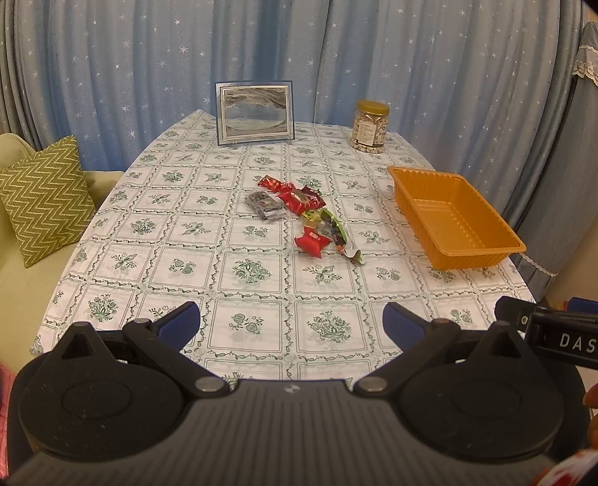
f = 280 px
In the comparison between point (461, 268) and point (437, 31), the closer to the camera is point (461, 268).
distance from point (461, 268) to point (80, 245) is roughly sixty-six centimetres
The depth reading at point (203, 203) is fifty-one centimetres.
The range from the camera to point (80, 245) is thirty-nine centimetres.
